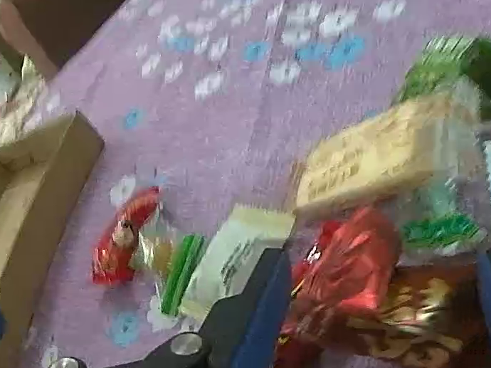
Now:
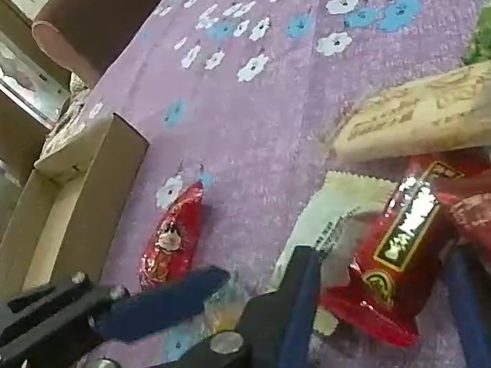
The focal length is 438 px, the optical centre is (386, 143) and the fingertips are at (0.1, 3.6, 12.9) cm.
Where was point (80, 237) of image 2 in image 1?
[37, 225]
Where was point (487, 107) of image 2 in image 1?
[417, 157]
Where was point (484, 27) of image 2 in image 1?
[413, 79]
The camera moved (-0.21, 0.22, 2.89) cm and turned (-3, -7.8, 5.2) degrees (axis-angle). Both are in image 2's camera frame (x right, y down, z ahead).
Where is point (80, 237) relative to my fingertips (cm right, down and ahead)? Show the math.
Same point in image 1: (37, 225)
Lens distortion: too large to triangulate
Depth ≈ 22.5 cm
Right of the camera ≈ -19.6 cm
Down from the camera ≈ 6.0 cm
Offset = (right, down, depth) - fingertips = (-19.6, 6.0, 22.5) - (0.1, 3.6, 12.9) = (-19.7, 2.4, 9.6) cm
If I closed now, would that point be between the fingertips? no
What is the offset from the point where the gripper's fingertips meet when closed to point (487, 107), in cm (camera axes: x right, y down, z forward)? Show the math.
Same point in image 1: (417, 157)
Lens distortion: too large to triangulate
Depth ≈ 12.1 cm
Right of the camera = (x - centre x) * depth / focal length = (487 - 386) * 12.1 / 438 = 2.8 cm
Down from the camera = (y - centre y) * depth / focal length = (107 - 143) * 12.1 / 438 = -1.0 cm
Offset = (right, down, depth) - fingertips = (2.8, -1.0, 12.1) - (0.1, 3.6, 12.9) = (2.7, -4.6, -0.8) cm
If I closed now, would that point be between the fingertips? no
